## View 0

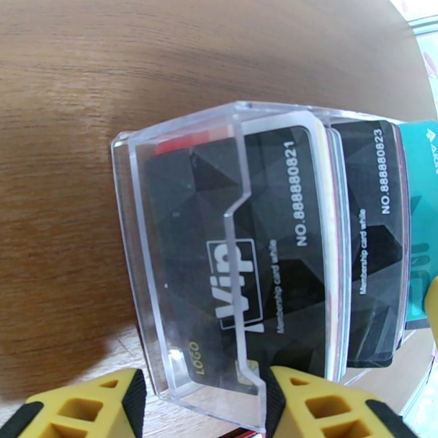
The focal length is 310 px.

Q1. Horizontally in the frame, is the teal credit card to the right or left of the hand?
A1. Right.

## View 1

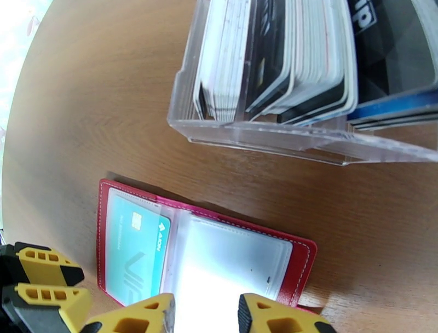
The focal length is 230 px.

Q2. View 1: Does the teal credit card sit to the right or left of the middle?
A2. Left.

